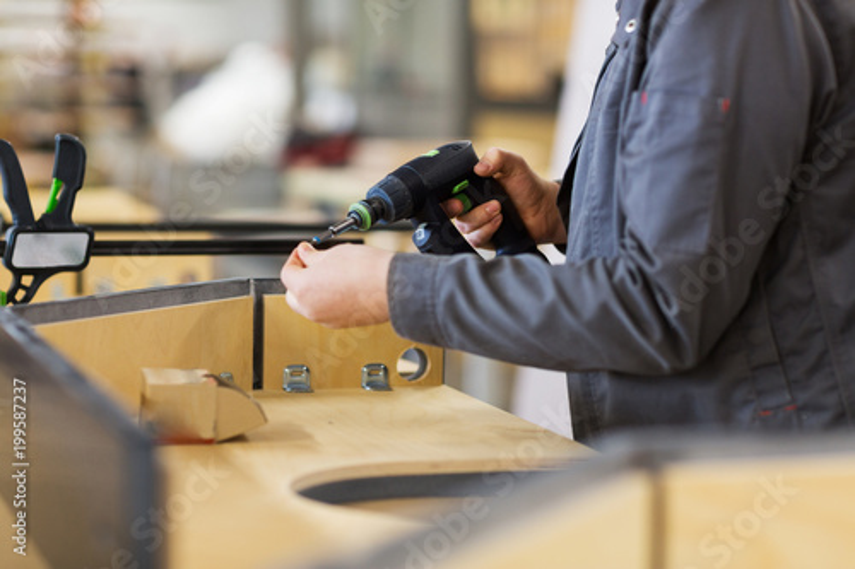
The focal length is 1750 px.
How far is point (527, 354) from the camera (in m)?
1.50
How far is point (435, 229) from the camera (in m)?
1.83
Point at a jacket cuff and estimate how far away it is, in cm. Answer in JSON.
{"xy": [414, 298], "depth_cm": 151.8}
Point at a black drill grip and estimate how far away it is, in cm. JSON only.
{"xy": [510, 221], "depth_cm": 192.5}
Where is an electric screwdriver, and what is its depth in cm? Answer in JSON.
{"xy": [428, 199], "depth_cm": 181.5}
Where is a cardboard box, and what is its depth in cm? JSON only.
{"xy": [195, 407], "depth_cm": 155.1}
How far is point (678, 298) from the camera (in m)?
1.46
